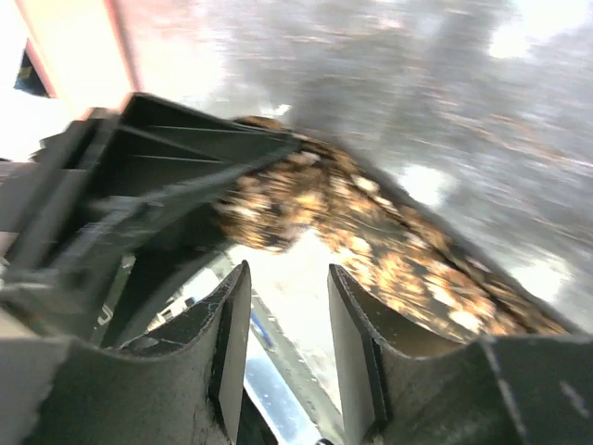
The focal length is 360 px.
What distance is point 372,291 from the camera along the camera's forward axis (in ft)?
0.594

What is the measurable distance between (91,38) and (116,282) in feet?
1.028

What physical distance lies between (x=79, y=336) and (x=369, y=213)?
0.133 meters

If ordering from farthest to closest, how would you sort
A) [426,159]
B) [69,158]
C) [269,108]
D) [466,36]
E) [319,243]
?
[319,243]
[269,108]
[69,158]
[426,159]
[466,36]

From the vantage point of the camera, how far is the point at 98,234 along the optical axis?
12.6 centimetres

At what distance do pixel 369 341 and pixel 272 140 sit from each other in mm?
119

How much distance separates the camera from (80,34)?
355 mm

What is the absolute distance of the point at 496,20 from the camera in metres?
0.090

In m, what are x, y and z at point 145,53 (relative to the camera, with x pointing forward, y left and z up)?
(0.347, 0.145, 0.164)

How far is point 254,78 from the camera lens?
0.199 metres

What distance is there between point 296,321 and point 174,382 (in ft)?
0.936

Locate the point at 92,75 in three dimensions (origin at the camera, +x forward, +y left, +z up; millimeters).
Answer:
(389, 220, 160)

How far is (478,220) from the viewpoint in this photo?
121 mm

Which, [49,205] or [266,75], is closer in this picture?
[49,205]

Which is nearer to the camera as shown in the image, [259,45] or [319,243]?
[259,45]

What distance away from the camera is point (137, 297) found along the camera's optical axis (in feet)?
0.562

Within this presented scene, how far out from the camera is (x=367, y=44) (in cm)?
12.6

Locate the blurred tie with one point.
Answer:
(398,250)
